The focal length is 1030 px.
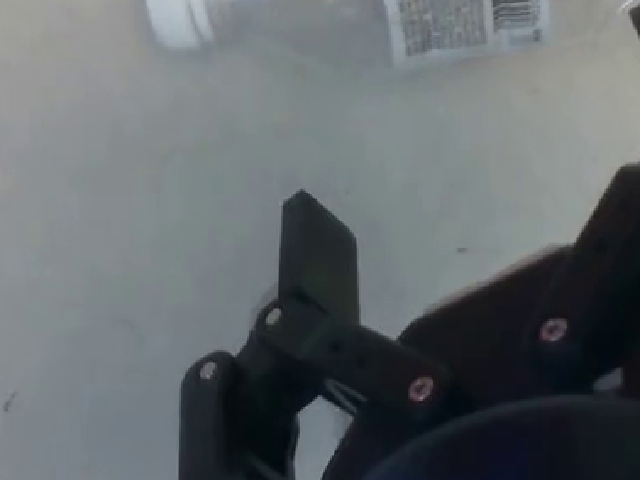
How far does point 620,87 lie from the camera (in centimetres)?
38.9

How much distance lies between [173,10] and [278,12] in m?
0.03

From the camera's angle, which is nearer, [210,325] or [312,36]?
[312,36]

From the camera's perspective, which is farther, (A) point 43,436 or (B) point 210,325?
(A) point 43,436

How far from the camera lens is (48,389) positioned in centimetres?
48.5

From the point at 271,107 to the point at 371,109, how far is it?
3.8 cm

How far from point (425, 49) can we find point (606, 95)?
0.365 feet

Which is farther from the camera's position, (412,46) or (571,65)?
(571,65)

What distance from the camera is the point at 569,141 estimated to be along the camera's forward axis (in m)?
0.40

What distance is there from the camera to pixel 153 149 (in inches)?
15.87

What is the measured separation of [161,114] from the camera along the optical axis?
0.39 metres

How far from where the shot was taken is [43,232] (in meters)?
0.43

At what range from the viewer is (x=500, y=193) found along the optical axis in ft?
1.38

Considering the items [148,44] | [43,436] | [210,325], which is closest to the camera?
[148,44]

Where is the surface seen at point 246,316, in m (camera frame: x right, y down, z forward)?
(-0.033, 0.034, 0.459)

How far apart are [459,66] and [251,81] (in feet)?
0.26

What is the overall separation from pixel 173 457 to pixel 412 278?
0.16 m

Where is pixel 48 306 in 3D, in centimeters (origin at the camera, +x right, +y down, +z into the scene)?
(-11.8, 2.9, 45.2)

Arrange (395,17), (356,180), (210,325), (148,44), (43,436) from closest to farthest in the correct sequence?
1. (395,17)
2. (148,44)
3. (356,180)
4. (210,325)
5. (43,436)

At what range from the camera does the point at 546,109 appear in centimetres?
39.5

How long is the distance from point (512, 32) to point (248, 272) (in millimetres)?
179

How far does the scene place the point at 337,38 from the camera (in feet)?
1.03

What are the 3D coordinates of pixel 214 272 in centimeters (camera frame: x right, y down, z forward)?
(-4.5, 1.4, 44.2)
